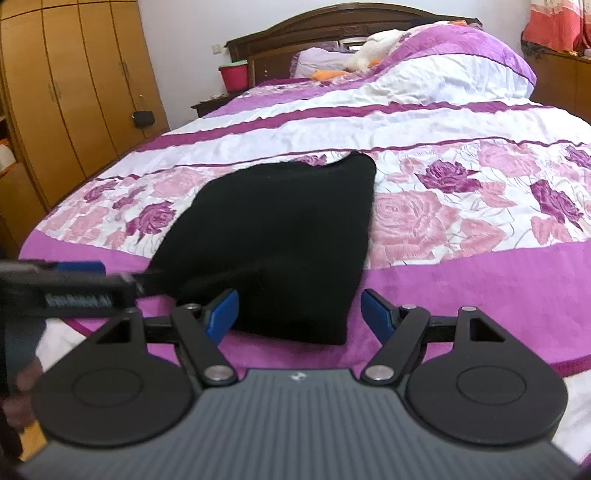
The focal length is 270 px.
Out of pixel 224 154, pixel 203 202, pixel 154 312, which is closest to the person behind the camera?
pixel 154 312

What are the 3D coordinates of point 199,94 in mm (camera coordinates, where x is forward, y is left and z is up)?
(2346, 991, 1319)

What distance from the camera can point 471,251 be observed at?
0.22m

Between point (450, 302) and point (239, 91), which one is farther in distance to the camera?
point (239, 91)

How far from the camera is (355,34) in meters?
1.75

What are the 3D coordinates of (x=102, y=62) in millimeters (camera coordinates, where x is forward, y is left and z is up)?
(1580, 1717, 1443)

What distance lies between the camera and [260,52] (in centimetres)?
196.8

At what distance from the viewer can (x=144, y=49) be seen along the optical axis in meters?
2.03

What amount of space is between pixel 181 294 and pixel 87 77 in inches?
96.10

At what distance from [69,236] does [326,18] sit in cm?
223.4

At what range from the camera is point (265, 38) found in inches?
74.54

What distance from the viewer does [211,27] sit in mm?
1915

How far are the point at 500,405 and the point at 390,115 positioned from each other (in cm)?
62.6

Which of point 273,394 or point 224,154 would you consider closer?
point 273,394

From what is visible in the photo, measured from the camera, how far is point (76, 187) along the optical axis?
1.56 m

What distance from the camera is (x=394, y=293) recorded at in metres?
0.21

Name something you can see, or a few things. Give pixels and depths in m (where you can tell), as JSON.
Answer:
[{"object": "garment", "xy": [280, 229], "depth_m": 0.232}, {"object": "wooden wardrobe", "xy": [74, 92]}, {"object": "white soft toy", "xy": [373, 48], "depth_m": 1.342}, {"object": "bed", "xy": [461, 273], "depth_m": 0.204}, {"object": "red bucket", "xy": [233, 76], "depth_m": 1.977}]

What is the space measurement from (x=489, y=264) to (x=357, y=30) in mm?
2233
